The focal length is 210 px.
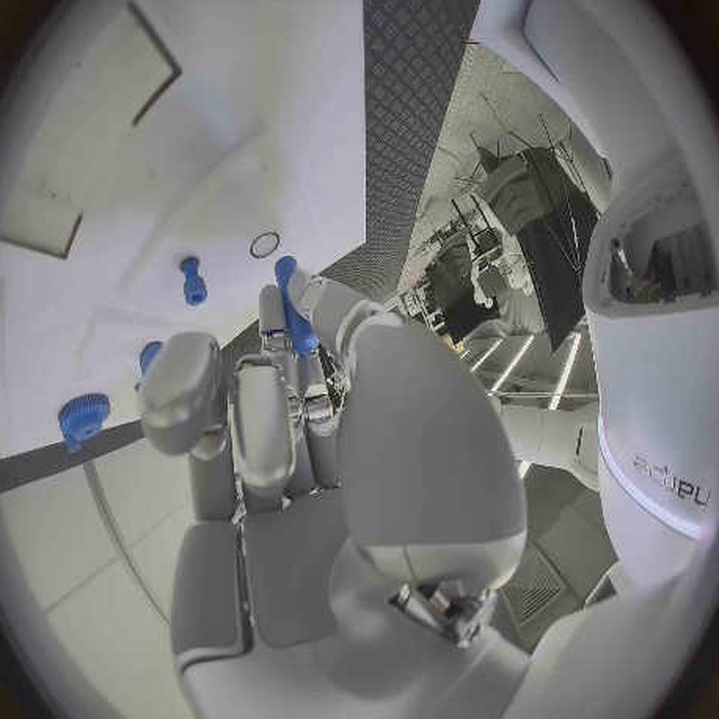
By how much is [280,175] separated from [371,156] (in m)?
0.068

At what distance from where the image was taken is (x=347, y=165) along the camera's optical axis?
119 mm

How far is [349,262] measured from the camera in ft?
0.849

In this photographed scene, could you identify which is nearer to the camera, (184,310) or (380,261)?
(184,310)

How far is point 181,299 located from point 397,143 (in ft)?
0.595

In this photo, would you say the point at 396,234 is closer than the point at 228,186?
No

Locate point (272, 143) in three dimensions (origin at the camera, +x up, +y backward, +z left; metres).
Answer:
(0.084, -0.077, 0.042)

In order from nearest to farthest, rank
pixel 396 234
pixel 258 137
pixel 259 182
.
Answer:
pixel 258 137
pixel 259 182
pixel 396 234

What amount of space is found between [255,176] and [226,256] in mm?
51

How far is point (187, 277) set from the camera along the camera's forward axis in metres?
0.093

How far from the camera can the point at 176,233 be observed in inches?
2.96

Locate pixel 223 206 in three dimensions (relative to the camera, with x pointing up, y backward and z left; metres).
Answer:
(0.065, -0.087, 0.071)

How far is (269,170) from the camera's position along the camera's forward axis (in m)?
0.089

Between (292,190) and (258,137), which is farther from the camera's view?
(292,190)

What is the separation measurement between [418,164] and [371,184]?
2.12 inches

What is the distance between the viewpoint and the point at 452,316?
254.8 centimetres

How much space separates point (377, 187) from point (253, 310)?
0.155 m

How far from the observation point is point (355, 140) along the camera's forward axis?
4.09 inches

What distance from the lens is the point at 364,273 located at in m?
0.331

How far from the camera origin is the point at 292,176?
102 mm

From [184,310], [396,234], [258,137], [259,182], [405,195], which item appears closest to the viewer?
[258,137]

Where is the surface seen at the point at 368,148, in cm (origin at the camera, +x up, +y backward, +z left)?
(11.4, -11.5, -0.7)
